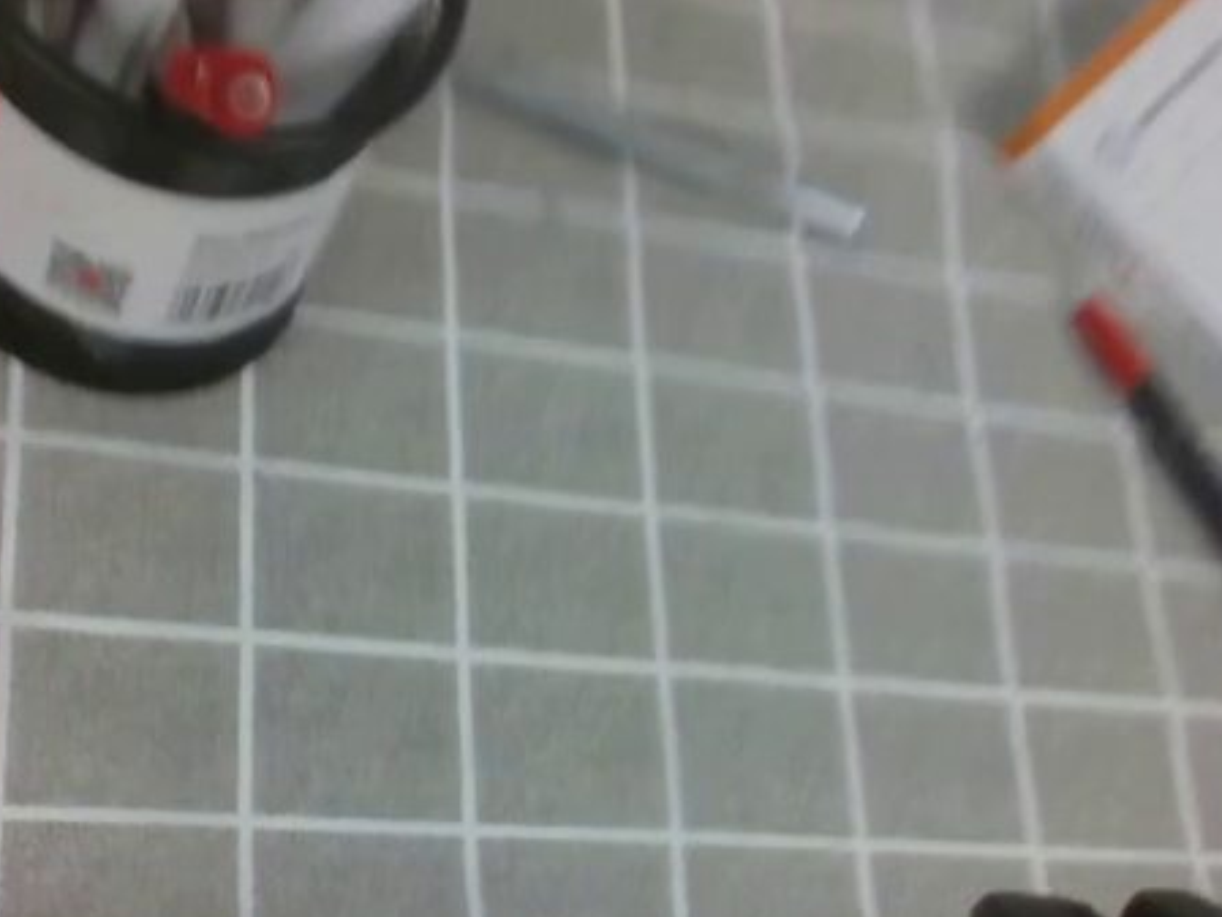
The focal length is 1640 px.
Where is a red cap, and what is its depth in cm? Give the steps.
Position in the image: (229, 88)
Edge pixels: (161, 91), (278, 91)
Size in pixels = 278 - 161 = 117 px
Real size: about 1.9 cm
Distance = focal length * real size / size in pixels = 1640 * 1.9 / 117 = 26.6 cm
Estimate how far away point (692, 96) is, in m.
0.431
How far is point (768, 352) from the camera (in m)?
0.412
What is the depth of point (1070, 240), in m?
0.458
